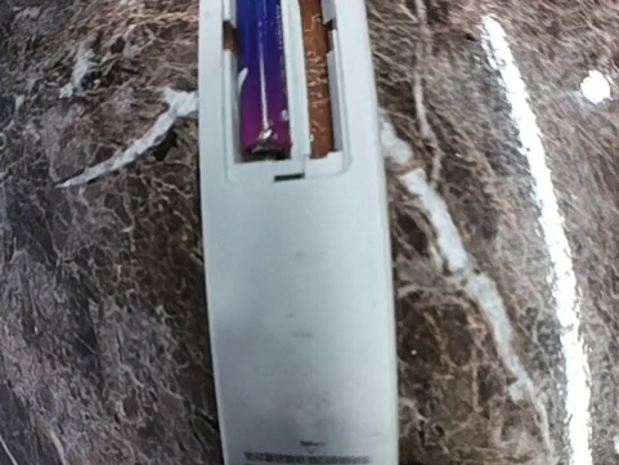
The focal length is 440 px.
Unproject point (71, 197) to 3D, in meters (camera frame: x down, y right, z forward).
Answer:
(-0.011, -0.071, 0.119)

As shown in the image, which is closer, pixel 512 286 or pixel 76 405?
pixel 512 286

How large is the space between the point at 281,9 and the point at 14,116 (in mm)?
106

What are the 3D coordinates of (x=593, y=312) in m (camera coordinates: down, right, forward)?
(0.017, 0.065, 0.085)

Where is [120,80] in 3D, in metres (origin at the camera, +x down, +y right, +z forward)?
(-0.045, -0.055, 0.116)

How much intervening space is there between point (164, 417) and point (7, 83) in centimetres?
13.0

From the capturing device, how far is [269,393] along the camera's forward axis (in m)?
0.08

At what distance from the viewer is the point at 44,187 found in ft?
0.40

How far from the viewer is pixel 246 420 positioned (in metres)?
0.08

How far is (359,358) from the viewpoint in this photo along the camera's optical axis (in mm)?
75

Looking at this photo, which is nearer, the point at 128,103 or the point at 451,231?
the point at 451,231

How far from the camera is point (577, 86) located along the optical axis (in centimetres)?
8.7

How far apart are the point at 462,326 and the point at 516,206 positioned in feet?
0.10

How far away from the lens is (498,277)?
0.297ft

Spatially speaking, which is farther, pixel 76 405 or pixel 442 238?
pixel 76 405

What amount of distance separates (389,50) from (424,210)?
0.128ft

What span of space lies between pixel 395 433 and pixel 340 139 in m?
0.06

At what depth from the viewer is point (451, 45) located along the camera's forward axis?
9.5 cm

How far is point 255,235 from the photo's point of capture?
0.08 metres

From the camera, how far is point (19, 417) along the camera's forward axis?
123 mm

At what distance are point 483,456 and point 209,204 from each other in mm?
84
